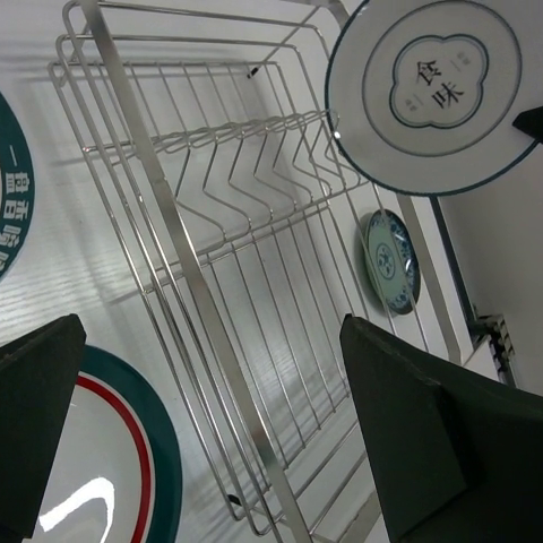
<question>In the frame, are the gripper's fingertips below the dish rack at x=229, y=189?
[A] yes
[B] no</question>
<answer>A</answer>
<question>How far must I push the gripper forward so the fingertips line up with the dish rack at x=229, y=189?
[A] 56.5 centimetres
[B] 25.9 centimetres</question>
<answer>B</answer>
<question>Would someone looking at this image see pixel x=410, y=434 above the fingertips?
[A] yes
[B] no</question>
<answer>B</answer>
